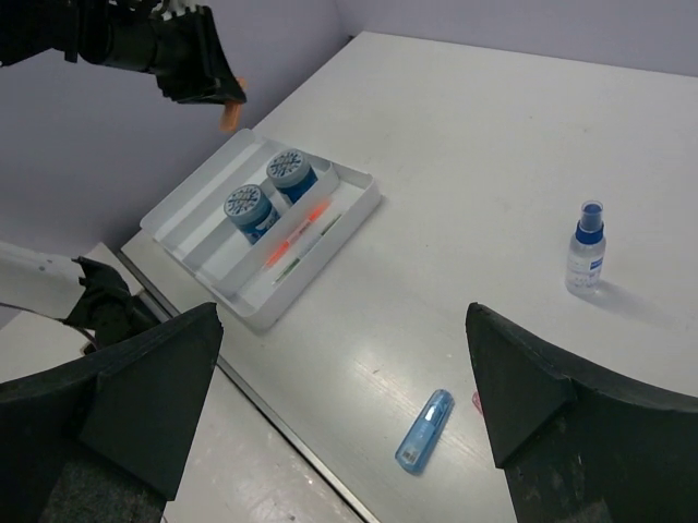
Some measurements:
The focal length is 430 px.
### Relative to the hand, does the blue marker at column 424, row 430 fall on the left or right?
right

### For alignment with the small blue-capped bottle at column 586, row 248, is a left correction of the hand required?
no

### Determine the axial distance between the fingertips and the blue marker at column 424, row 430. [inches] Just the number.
2.3

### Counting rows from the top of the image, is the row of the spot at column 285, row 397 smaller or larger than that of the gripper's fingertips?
larger

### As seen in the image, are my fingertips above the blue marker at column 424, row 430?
yes

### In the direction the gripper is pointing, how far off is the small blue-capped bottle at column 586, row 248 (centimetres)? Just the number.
18.2

